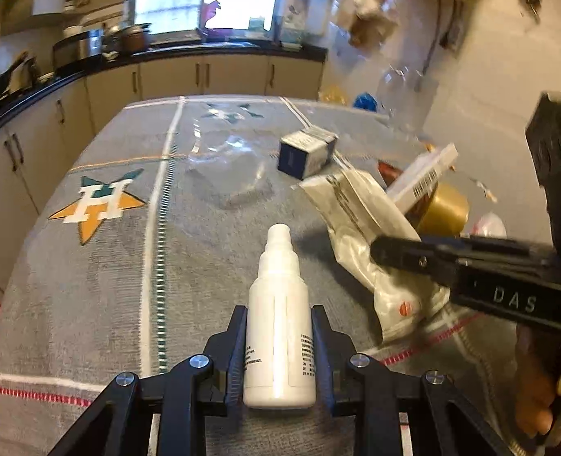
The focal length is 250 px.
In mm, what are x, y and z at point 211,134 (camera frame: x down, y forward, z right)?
(-128, 314, -92)

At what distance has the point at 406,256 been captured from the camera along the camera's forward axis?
0.128 meters

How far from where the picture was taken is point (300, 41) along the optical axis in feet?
4.684

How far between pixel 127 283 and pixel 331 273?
0.138m

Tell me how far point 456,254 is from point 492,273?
0.086 feet

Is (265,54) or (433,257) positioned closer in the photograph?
(433,257)

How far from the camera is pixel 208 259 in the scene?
163 millimetres

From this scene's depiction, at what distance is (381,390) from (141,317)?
128 millimetres

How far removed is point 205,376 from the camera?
0.226 ft

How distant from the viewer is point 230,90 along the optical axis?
1.278 metres

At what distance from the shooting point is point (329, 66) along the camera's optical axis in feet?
3.998

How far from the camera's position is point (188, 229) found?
0.587 feet

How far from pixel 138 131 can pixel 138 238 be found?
0.230 m

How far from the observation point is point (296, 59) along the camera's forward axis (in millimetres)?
1228

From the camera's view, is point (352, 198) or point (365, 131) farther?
point (365, 131)

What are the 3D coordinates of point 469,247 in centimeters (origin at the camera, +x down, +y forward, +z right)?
(1.0, 13.1, 12.5)

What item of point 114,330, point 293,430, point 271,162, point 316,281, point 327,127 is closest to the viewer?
point 293,430

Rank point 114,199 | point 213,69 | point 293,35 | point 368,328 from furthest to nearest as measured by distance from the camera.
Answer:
point 293,35 → point 213,69 → point 114,199 → point 368,328

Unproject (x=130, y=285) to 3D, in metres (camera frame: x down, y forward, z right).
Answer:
(0.035, 0.135, -0.095)

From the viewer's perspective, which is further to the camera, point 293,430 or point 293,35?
point 293,35

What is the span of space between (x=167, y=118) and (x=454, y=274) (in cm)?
41.5

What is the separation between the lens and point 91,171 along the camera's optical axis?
221 mm

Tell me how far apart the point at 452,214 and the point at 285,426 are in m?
0.174
